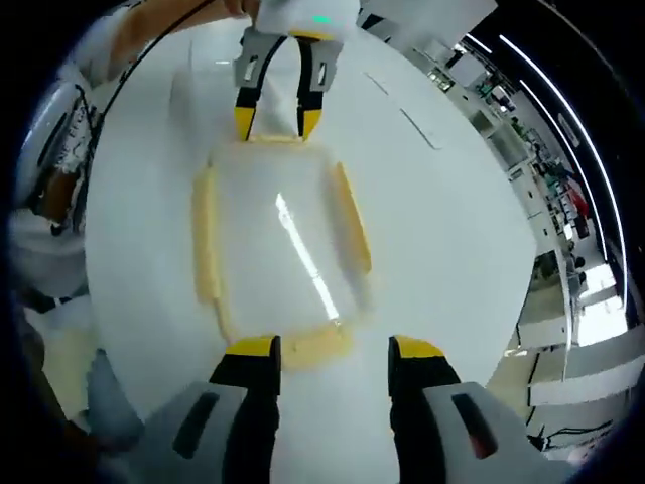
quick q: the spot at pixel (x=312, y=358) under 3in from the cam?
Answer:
nope
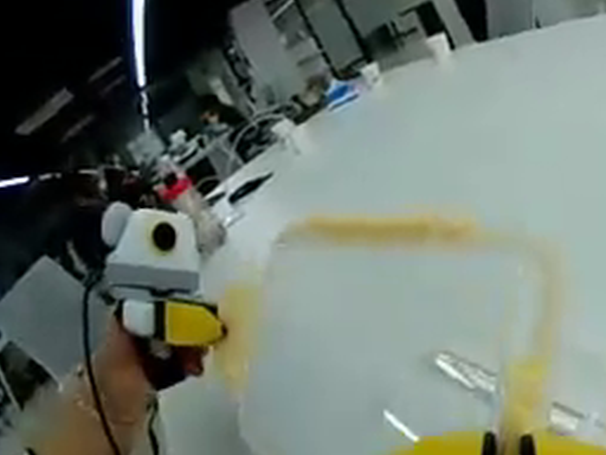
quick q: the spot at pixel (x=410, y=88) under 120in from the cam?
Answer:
yep
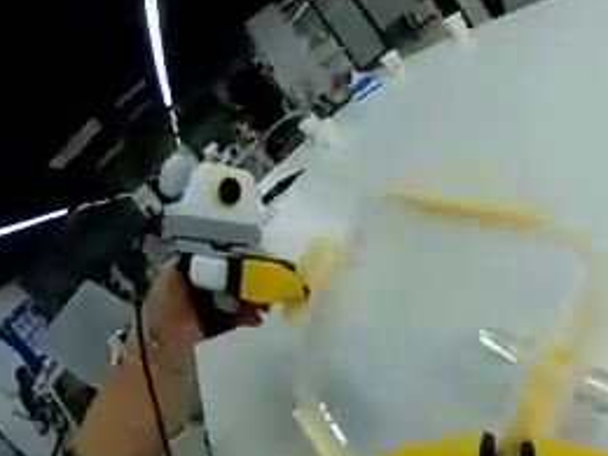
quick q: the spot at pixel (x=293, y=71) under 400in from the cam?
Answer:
yep
